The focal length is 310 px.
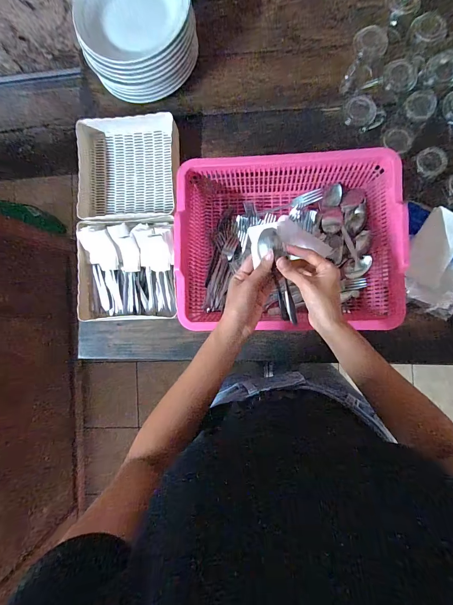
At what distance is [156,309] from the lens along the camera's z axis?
25.91 inches

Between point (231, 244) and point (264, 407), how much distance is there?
33.5 cm

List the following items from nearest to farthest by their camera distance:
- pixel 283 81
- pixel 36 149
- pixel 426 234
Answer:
pixel 426 234 < pixel 283 81 < pixel 36 149

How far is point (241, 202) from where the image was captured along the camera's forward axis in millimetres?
629

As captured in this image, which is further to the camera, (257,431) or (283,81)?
(283,81)

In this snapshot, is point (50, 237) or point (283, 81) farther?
point (50, 237)

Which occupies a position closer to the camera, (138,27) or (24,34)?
(138,27)

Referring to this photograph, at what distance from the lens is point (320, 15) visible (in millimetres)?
672

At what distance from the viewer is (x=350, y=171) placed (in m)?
0.582

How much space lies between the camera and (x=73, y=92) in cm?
137.3

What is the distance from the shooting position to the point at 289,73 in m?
0.655

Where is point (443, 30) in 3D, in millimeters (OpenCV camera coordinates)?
(390, -489, 549)

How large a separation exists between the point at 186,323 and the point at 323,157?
410 millimetres

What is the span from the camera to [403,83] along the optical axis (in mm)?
576

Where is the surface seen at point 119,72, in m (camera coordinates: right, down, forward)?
(-0.222, -0.475, 0.632)

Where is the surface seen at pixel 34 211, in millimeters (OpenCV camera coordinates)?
(-960, -455, 1522)

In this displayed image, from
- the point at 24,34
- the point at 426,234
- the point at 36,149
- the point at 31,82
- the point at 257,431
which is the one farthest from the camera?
the point at 36,149

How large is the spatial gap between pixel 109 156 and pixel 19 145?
1242 mm

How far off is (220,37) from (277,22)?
0.131m

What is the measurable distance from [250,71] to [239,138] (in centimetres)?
15.5

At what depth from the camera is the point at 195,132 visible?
67.4 centimetres

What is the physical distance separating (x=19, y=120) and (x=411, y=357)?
1.880 meters

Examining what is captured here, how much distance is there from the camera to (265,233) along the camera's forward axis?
44.8 centimetres
